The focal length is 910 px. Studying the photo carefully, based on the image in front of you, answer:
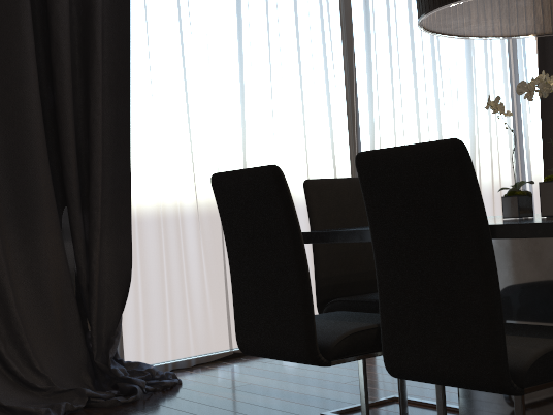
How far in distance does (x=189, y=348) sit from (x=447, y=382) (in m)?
3.23

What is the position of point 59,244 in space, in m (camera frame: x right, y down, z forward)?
(-1.05, 0.18, 4.56)

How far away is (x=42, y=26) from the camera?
4632 mm

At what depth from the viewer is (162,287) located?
5.03 m

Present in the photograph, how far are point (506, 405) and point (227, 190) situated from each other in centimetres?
121

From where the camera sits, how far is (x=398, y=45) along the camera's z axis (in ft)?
21.2

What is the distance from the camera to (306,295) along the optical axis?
2.50 metres

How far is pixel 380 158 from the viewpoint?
6.90ft

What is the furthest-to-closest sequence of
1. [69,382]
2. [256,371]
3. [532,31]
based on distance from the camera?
[256,371]
[69,382]
[532,31]

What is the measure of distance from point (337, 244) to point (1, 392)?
167 cm

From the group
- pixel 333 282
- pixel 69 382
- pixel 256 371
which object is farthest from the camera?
pixel 256 371

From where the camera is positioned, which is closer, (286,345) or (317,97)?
(286,345)

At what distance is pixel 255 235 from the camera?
2.63m

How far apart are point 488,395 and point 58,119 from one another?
2567mm

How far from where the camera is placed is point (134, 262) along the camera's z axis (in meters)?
4.95

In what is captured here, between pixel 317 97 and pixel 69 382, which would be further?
pixel 317 97

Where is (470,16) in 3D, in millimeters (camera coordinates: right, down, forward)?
(624, -614, 2867)

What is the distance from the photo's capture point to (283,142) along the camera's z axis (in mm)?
5662

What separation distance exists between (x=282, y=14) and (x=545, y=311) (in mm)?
3392

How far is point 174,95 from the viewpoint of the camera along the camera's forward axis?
5.21 metres

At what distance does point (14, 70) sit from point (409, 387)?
2.36m

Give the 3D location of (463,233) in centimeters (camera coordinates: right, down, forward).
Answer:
(41, 6, 195)
